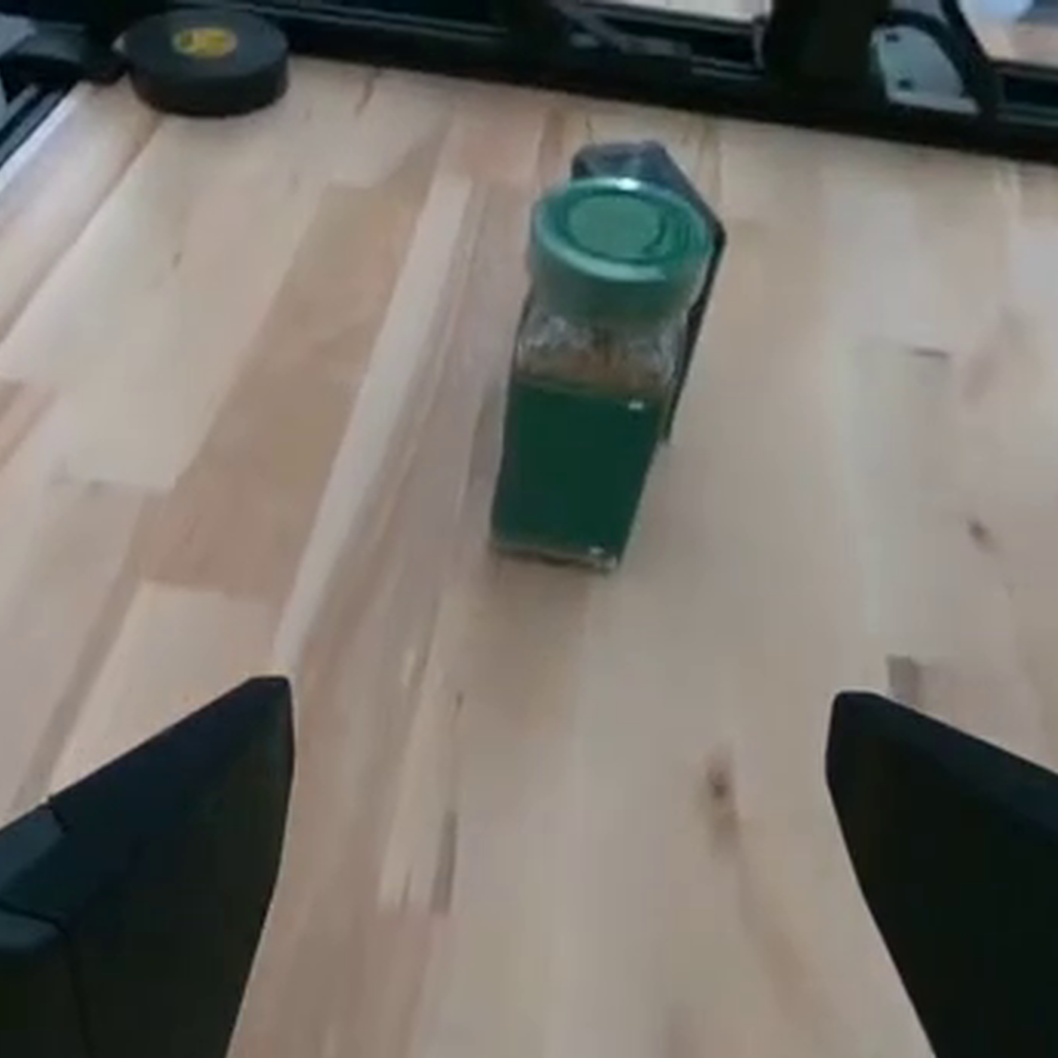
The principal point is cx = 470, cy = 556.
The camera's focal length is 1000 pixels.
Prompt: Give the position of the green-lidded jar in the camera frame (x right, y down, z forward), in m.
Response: (0.030, -0.046, 0.250)

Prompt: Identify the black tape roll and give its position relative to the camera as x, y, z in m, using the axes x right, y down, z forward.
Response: (-0.130, -0.248, 0.479)

